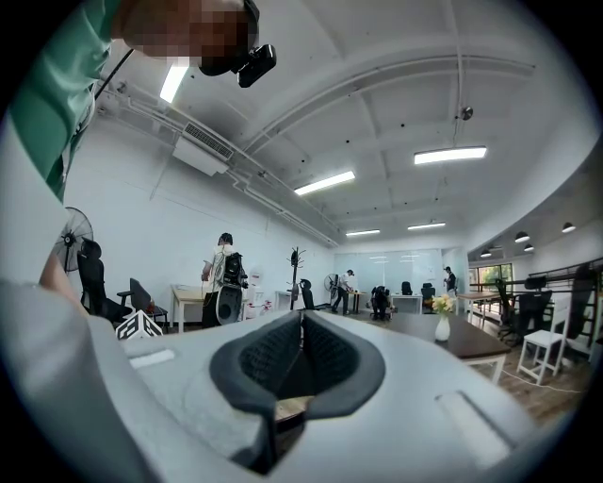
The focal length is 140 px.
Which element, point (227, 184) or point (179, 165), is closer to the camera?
point (179, 165)

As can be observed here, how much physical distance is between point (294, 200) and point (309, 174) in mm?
1177

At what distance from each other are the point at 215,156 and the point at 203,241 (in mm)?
1615

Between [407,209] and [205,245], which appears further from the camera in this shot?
[407,209]

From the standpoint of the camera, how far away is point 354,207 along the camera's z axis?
4926 mm

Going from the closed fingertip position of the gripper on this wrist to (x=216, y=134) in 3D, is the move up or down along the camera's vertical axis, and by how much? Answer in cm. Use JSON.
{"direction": "up", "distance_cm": 159.9}

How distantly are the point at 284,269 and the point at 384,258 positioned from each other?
4.029 m

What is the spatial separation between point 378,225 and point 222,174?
586.7 centimetres

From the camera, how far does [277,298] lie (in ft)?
12.399

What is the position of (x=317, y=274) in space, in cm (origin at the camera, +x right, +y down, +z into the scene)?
(59.6, 135.5, 551.3)

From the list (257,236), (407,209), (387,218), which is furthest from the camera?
(387,218)

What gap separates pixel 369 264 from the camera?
5.491 m

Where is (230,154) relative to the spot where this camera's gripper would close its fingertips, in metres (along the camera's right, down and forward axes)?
(-1.229, -1.513, 1.929)

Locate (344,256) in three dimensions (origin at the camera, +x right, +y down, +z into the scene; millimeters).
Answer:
(1884, 734, 6268)

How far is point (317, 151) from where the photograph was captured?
2.726 m

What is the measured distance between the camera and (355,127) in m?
2.077

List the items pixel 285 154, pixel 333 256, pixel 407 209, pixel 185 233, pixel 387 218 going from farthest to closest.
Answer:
pixel 333 256 > pixel 387 218 > pixel 407 209 > pixel 285 154 > pixel 185 233

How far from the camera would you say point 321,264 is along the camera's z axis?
19.050ft

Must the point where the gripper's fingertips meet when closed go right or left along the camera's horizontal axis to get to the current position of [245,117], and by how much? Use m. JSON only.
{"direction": "left", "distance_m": 0.925}

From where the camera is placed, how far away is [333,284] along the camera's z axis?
5900 millimetres

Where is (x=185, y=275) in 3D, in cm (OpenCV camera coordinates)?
(-214.0, 65.2, 209.0)

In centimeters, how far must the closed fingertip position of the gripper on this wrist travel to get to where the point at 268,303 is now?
361.8

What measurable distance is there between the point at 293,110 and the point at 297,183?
2223 mm

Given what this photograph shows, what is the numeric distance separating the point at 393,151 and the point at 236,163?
327.9 cm

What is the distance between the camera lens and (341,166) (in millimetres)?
3093

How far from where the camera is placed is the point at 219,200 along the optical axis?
9.106ft

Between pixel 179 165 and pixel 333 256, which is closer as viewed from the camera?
pixel 179 165
